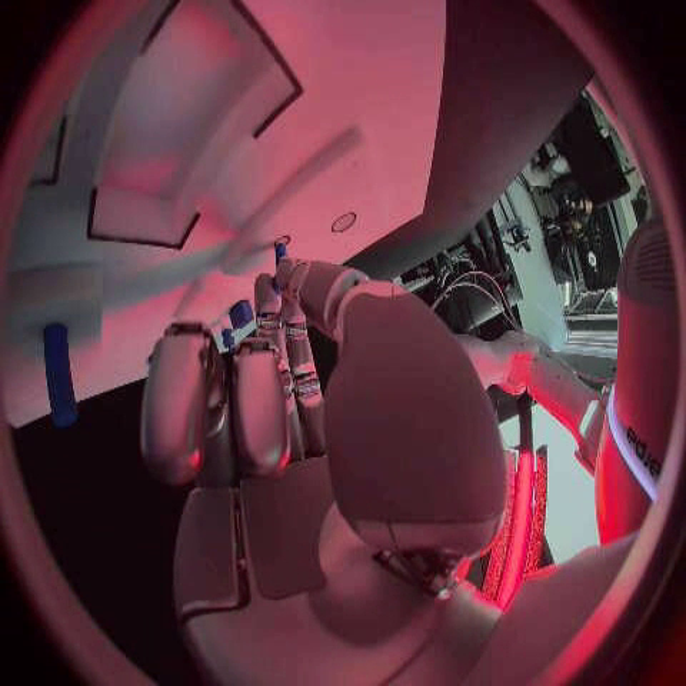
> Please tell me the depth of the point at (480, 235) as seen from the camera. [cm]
43.1 cm
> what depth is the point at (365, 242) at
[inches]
8.3 in
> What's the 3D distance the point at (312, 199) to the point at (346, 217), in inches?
1.8 in
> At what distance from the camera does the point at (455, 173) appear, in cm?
14.2 cm
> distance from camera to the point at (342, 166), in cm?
8.9 cm
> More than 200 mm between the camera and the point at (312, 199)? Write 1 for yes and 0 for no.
0
